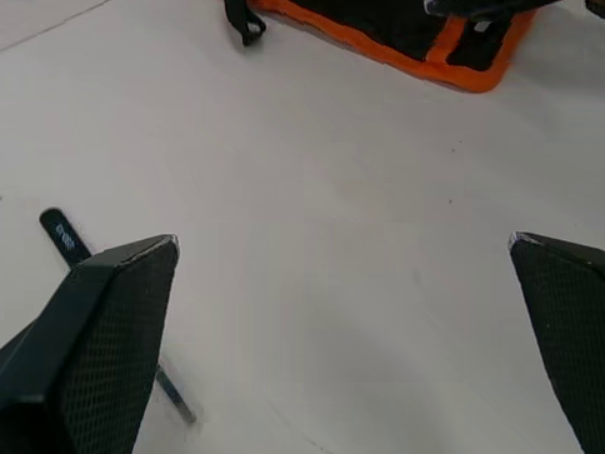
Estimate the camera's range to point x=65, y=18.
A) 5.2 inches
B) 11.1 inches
B
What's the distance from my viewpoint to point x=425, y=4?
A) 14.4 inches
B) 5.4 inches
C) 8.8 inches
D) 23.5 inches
C
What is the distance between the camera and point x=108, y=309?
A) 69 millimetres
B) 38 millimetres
A
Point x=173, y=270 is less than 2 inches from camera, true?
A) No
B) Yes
A
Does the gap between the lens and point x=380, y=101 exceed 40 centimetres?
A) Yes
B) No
B
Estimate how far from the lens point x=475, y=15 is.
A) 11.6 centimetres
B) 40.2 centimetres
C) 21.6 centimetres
C
